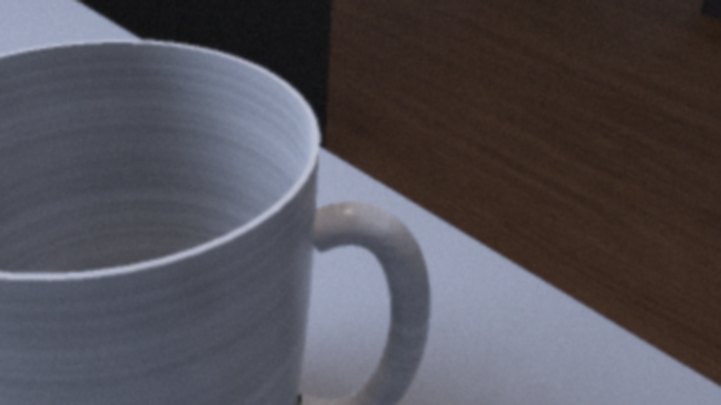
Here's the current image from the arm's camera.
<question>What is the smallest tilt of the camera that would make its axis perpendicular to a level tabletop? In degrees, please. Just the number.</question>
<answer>54</answer>
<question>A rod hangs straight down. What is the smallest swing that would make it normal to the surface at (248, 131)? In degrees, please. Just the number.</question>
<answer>89</answer>
